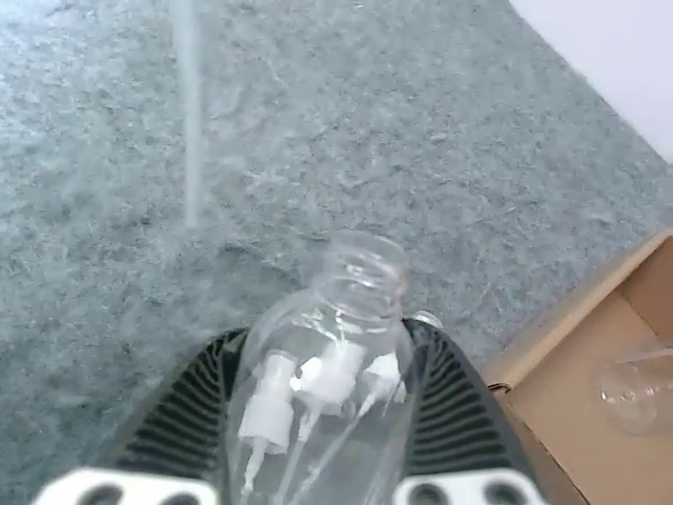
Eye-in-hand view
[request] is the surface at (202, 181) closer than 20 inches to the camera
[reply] yes
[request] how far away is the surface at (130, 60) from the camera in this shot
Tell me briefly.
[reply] Depth: 10.5 inches.
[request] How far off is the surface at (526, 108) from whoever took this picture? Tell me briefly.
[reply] The camera is 14.2 inches from the surface at (526, 108).
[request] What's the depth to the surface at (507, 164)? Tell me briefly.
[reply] 12.7 inches, roughly.
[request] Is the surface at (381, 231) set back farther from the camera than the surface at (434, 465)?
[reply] yes
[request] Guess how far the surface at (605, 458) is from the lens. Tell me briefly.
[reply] 9.4 inches from the camera.
